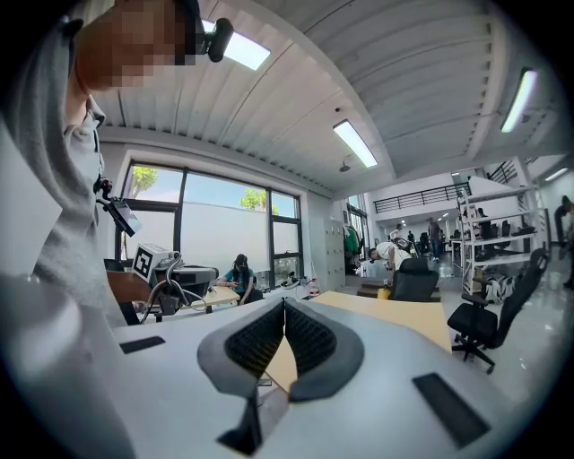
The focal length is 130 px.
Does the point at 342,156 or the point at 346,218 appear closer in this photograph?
the point at 342,156

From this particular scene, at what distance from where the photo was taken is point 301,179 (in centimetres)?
308.7

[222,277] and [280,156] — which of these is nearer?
[222,277]

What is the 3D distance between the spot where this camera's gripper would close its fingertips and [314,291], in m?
3.099

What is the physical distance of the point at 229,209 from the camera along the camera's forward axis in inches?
91.66

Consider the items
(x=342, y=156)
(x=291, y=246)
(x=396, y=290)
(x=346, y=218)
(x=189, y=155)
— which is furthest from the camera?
(x=346, y=218)

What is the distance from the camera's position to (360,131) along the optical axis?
5.412 ft

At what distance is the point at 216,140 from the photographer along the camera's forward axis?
1738 mm

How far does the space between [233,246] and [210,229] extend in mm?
509

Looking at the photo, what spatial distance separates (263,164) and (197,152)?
1156 mm

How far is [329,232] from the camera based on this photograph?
301.9cm

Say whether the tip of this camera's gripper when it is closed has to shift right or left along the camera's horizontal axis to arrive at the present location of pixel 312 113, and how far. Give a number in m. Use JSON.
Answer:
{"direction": "right", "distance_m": 0.335}

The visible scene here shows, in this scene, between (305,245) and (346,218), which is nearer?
(305,245)

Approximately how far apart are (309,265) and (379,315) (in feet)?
8.220

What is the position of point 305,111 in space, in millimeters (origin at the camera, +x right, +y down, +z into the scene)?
(232, -1522, 1387)

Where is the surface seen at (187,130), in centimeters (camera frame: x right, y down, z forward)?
(-140.8, -144.1, 141.0)

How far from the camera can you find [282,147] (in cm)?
207.6

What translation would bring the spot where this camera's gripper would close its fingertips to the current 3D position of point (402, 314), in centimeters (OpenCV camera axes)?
(74.4, 47.6, 52.7)

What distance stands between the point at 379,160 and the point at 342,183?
1.236 metres

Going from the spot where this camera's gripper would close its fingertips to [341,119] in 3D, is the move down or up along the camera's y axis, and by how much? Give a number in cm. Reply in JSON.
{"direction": "up", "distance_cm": 158.7}

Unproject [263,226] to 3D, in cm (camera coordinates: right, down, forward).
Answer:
(-48.9, -10.8, 276.8)

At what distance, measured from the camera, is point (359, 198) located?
5.767 meters

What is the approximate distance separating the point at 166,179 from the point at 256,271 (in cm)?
222.1

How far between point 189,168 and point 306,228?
2702mm

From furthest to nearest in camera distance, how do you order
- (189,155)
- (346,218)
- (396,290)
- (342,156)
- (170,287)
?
(346,218)
(342,156)
(189,155)
(396,290)
(170,287)

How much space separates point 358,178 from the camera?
3164mm

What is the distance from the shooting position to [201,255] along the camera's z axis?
1.944m
